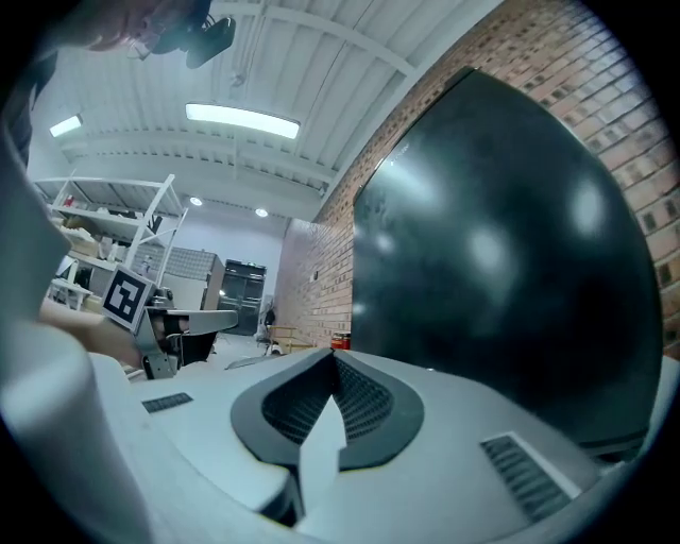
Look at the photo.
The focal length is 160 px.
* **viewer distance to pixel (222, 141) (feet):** 5
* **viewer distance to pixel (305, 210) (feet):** 8
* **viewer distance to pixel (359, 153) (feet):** 5
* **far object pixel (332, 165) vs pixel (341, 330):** pixel (332, 165)
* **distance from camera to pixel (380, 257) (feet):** 1
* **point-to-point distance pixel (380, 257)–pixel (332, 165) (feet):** 7
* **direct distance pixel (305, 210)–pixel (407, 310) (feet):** 8
